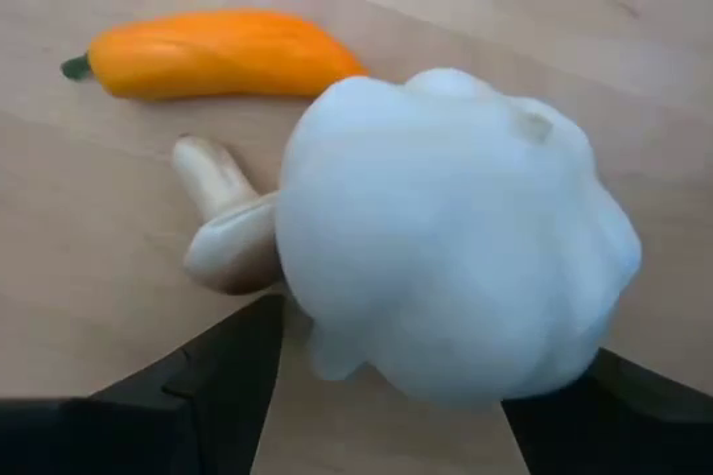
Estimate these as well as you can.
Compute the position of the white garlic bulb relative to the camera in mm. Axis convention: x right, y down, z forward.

(14, 0, 59)

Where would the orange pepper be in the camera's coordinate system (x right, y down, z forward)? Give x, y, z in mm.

(-25, -36, 83)

